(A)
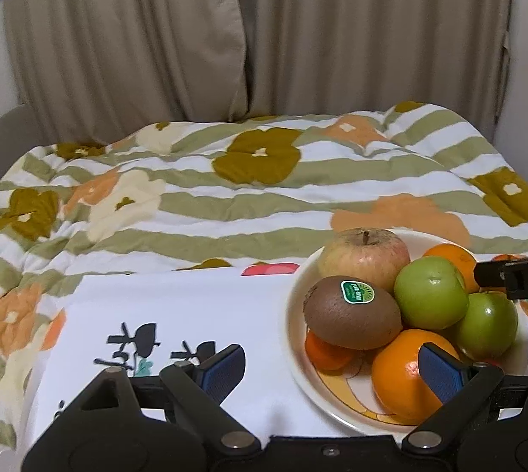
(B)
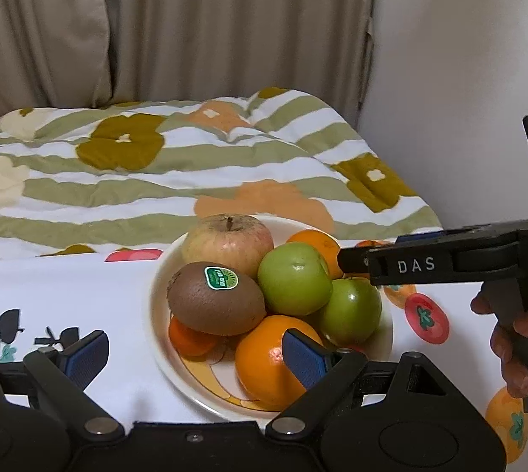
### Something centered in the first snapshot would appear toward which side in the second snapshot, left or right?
left

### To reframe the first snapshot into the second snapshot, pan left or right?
right

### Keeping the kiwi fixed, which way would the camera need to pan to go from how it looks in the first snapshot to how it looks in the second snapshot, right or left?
right

